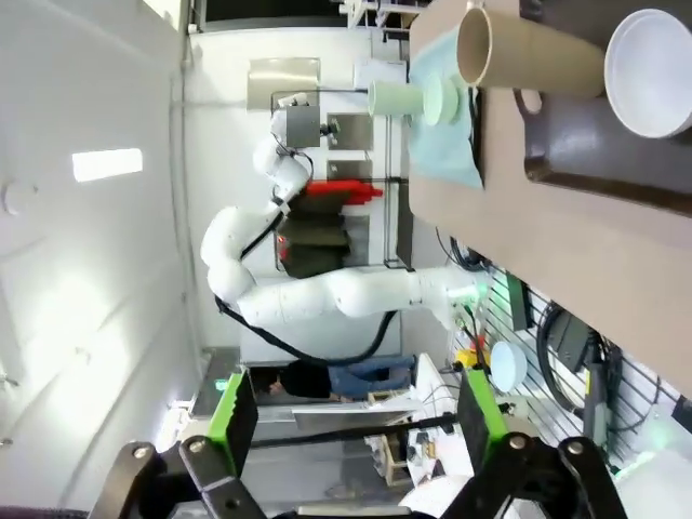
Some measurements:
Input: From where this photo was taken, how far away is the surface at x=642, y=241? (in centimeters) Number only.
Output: 32.1
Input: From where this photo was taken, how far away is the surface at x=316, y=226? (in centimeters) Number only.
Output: 422.1
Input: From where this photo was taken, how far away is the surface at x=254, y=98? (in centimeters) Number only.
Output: 371.1
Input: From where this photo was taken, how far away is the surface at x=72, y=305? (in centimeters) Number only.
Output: 192.7
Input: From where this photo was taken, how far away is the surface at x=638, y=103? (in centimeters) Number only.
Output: 27.0
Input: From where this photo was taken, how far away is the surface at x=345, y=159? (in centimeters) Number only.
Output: 414.6
